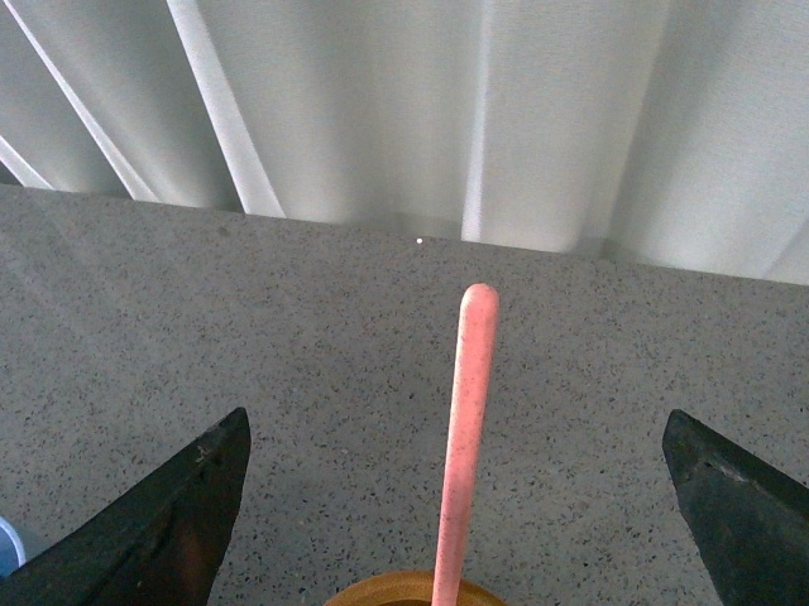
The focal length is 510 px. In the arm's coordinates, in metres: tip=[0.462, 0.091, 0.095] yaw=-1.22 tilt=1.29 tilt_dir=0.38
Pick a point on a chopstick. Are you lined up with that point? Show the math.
Chopstick: at (464, 442)
Going straight down, the gripper lands at: (447, 455)
Offset right in the image ≈ 0.004 m
Offset up in the image ≈ 0.002 m
Image right, in the arm's axes = (cos(yaw), sin(yaw)) = (cos(-1.22), sin(-1.22)) = (0.344, -0.939)
Image up, in the arm's axes = (-sin(yaw), cos(yaw)) = (0.939, 0.344)
Move = offset right × image right + offset up × image up = 0.004 × (0.344, -0.939) + 0.002 × (0.939, 0.344) = (0.003, -0.003) m
Goal = tip + move = (0.462, 0.091) + (0.003, -0.003) = (0.465, 0.088) m
Length of the move = √(0.003² + (-0.003)²) = 0.004 m
Lined up (within 0.02 m)? 0.004 < 0.02, so yes
